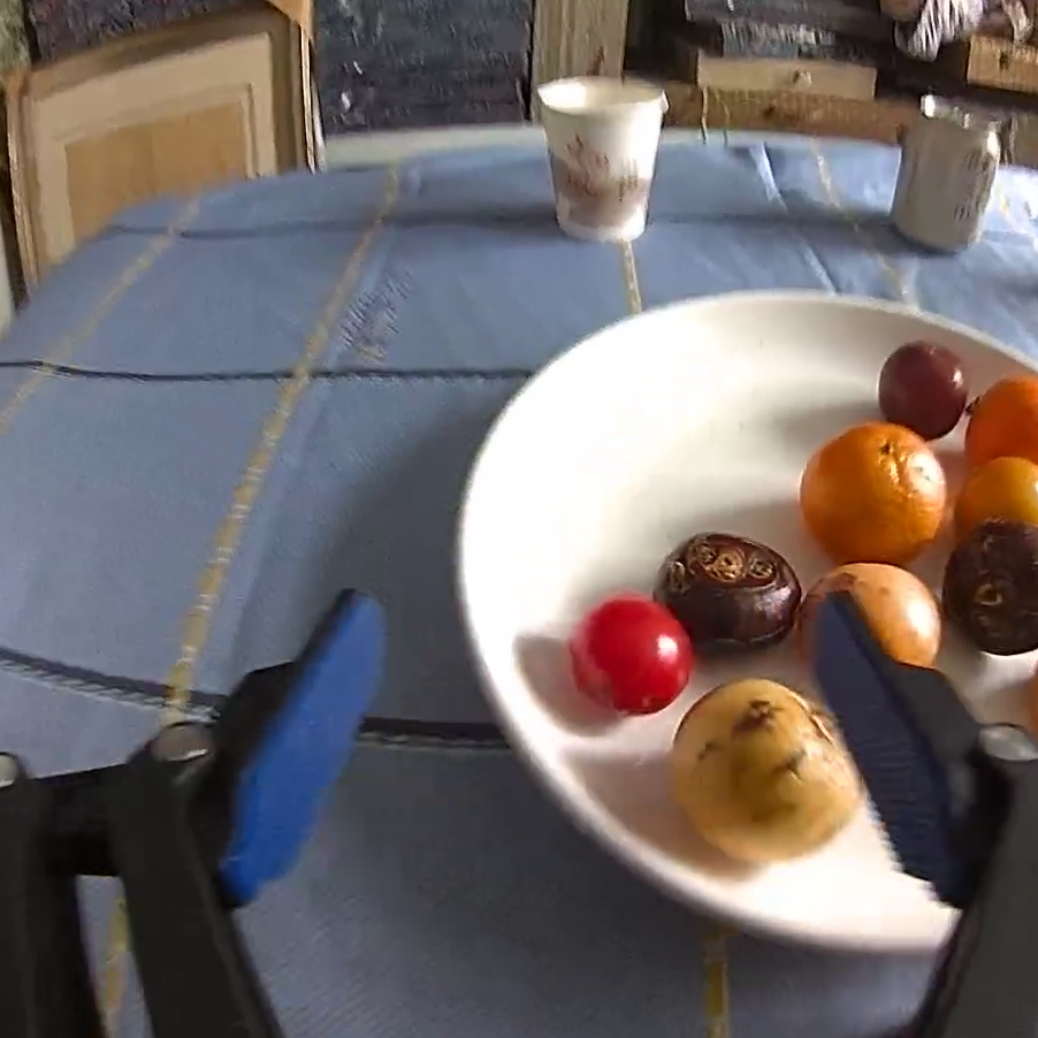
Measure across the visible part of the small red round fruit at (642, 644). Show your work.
Actual size ≈ 3.0 cm
Edges: (588, 699), (672, 614)
Size in pixels = √((672 − 588)² + (699 − 614)²) = 120 px
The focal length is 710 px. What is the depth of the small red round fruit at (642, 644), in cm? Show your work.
Depth = focal length × actual size ÷ size in pixels = 710 × 3.0 ÷ 120 = 17.8 cm
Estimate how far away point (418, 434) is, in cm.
27.7
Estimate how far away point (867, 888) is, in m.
0.128
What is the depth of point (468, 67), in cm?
112.0
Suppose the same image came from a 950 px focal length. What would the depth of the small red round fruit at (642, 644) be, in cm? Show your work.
Depth = focal length × actual size ÷ size in pixels = 950 × 3.0 ÷ 120 = 23.8 cm
